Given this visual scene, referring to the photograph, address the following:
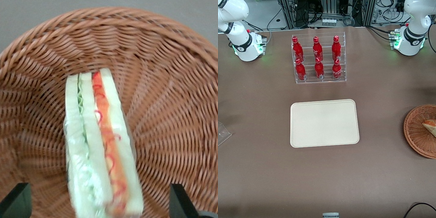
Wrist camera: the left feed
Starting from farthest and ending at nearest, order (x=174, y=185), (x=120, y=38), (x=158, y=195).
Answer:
(x=158, y=195), (x=120, y=38), (x=174, y=185)

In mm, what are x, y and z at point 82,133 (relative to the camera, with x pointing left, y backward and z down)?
(22, -197, 21)

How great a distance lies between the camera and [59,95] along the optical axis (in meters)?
0.266

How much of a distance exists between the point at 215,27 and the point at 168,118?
119mm

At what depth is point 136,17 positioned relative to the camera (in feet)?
0.711

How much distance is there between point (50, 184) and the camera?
276mm

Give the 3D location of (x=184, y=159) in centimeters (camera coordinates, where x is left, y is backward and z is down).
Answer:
(-9.1, -27.9, 6.2)

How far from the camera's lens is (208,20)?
0.267m

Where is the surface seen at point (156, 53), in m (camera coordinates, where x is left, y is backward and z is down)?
(-0.051, -0.249, -0.059)

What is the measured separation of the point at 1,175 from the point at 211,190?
236mm

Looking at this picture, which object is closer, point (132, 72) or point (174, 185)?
point (174, 185)

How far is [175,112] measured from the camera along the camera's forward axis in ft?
0.891

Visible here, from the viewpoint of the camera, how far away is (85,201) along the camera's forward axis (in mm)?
163

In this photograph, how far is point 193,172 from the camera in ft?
0.918

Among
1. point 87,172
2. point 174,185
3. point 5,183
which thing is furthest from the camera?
point 5,183

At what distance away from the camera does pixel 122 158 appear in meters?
0.183

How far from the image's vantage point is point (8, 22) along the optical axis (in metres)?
0.266

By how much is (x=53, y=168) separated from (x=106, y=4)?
0.195 metres

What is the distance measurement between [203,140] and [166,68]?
9.6cm

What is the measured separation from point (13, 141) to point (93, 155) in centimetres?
13.2

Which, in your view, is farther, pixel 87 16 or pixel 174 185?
pixel 87 16

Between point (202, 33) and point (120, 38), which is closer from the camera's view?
point (120, 38)

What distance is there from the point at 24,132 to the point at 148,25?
178 mm
